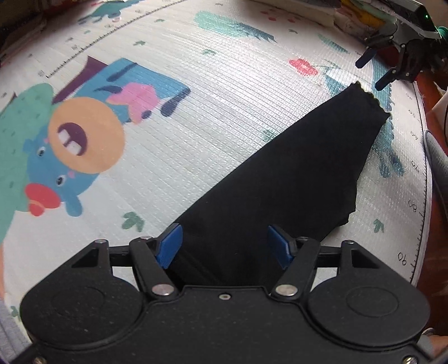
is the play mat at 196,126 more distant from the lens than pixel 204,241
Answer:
Yes
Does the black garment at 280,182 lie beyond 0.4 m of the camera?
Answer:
No
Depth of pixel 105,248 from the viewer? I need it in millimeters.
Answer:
81
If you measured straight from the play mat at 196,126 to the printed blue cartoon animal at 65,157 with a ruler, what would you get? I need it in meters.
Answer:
0.183
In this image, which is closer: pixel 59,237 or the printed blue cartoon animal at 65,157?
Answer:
pixel 59,237
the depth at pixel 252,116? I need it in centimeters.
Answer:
26.7
